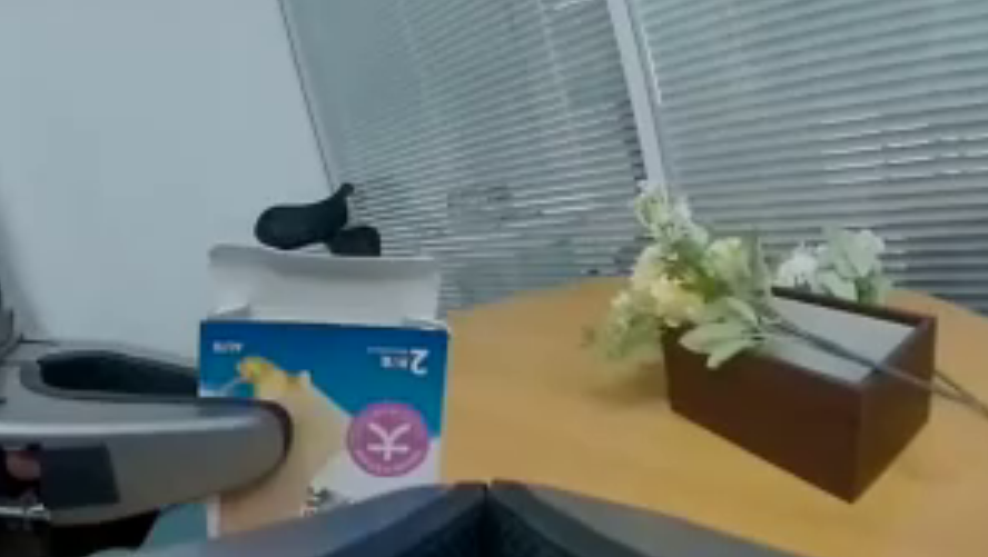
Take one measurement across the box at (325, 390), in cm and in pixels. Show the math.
Real size ≈ 8.4 cm
Endpoints: (201, 390), (445, 390)
Apparent size = 445 − 201 = 244 px
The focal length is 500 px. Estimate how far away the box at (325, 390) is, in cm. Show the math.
Distance from the camera = focal length × real size ÷ apparent size = 500 × 8.4 ÷ 244 = 17.2 cm
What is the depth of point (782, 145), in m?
0.690
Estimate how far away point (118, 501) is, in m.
0.115
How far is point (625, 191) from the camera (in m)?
0.904
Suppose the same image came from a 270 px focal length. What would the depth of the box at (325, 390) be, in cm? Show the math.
Distance from the camera = focal length × real size ÷ apparent size = 270 × 8.4 ÷ 244 = 9.3 cm
